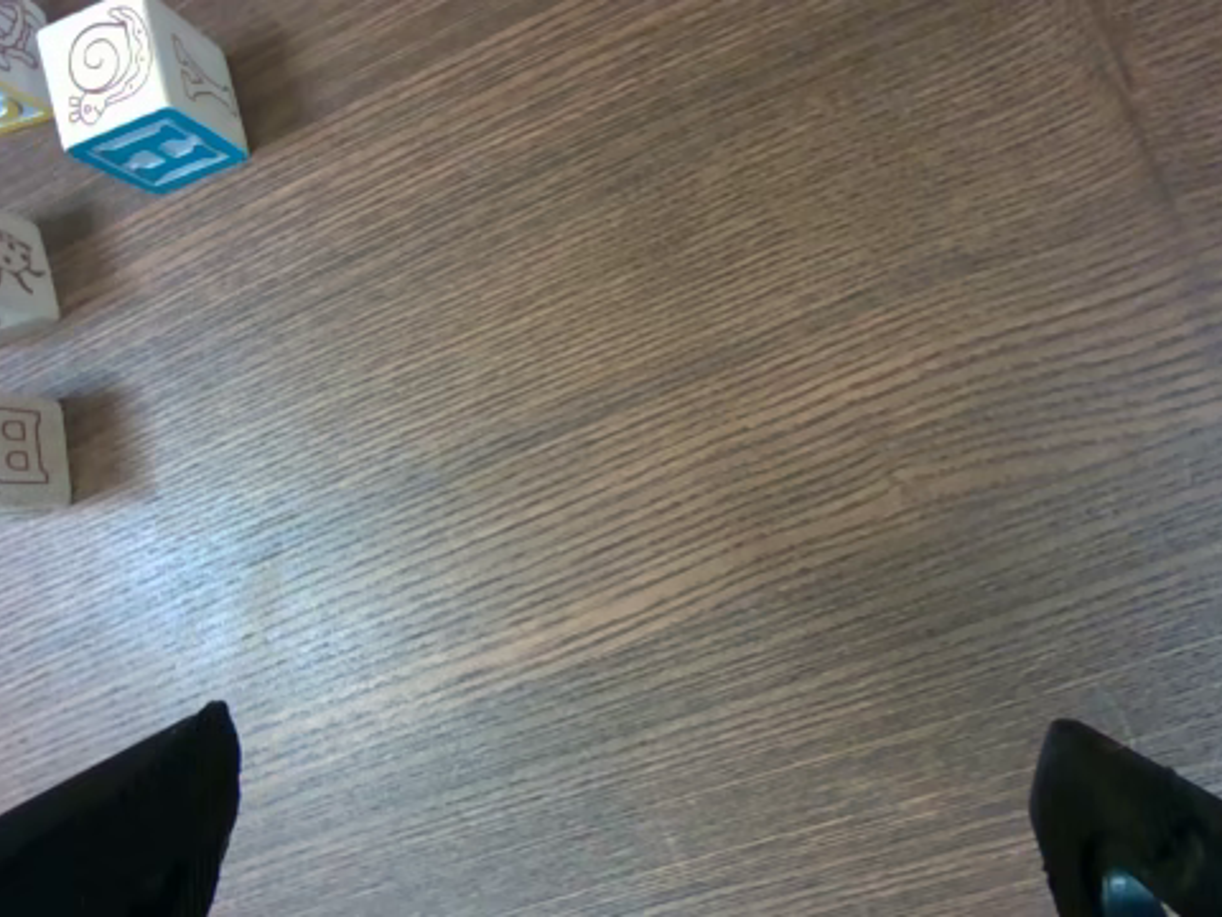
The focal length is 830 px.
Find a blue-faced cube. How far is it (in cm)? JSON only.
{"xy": [143, 98], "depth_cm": 18.9}
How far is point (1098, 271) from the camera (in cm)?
18.2
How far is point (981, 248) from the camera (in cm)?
18.7
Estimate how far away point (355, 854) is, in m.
0.202
